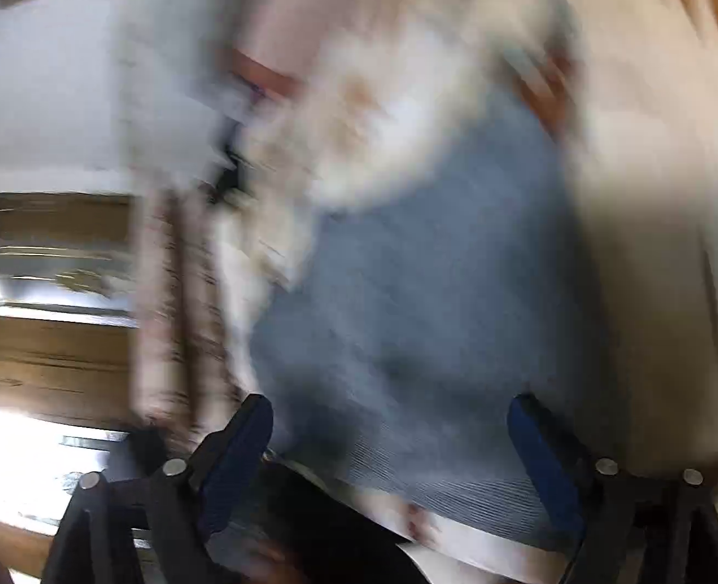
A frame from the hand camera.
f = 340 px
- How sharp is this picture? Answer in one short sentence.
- It is quite blurry, as if the camera was moving.
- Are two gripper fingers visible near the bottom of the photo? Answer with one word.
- Yes
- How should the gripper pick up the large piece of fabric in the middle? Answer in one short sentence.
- Pinch it gently by an edge and lift slowly so it doesn't snag or drag other things along.
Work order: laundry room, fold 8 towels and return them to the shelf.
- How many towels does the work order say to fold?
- 8 towels
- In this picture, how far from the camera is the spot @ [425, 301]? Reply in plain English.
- Approximately 180 millimeters.
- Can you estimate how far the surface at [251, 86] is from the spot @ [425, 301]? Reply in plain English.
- I get 725 millimeters.
